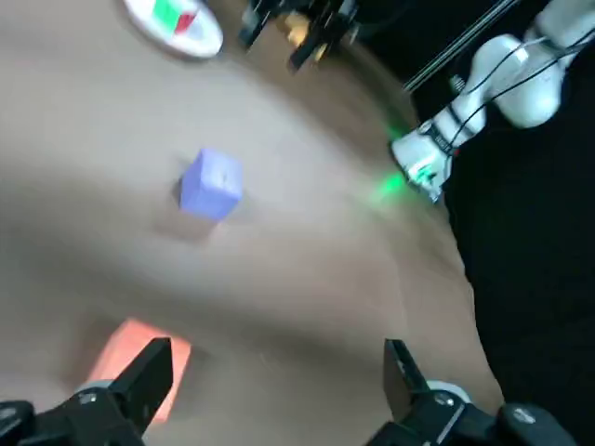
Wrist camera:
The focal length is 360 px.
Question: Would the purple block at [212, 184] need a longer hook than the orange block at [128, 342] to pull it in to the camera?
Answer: yes

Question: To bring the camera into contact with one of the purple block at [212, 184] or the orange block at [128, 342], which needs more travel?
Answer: the purple block

